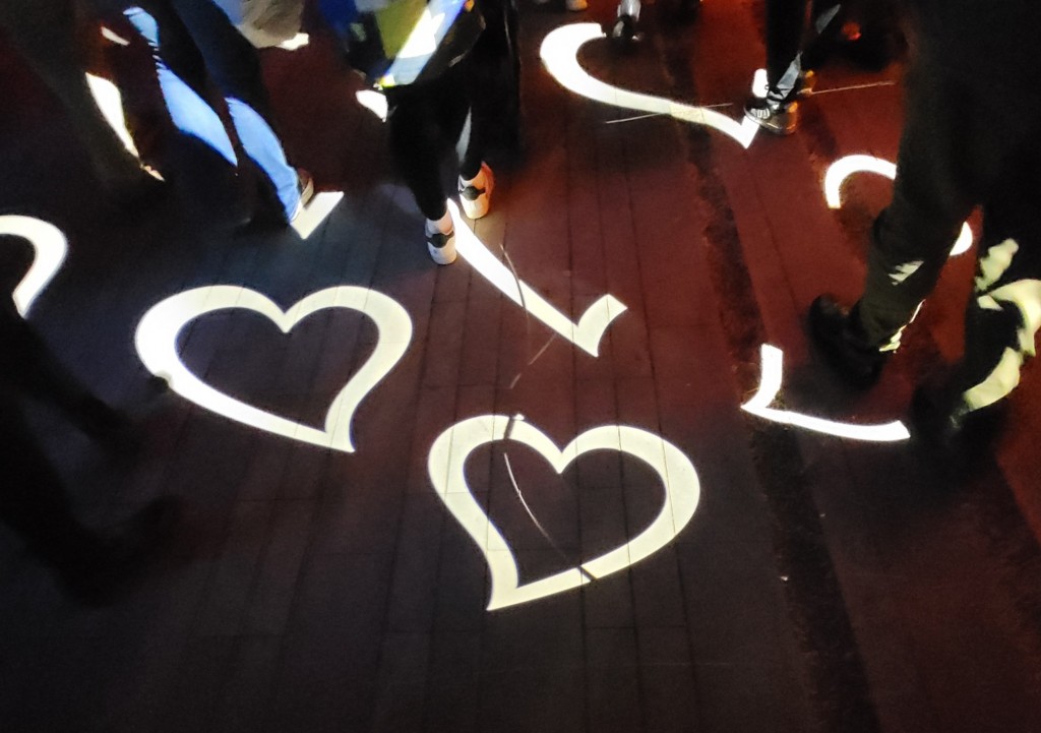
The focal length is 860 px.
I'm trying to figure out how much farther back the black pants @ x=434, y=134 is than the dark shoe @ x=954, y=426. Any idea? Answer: 0.32 m
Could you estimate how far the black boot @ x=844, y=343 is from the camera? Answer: 2.33 m
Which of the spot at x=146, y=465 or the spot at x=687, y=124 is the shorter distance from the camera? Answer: the spot at x=146, y=465
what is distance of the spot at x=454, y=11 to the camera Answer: 2.17 m
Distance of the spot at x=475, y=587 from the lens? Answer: 2.04 m
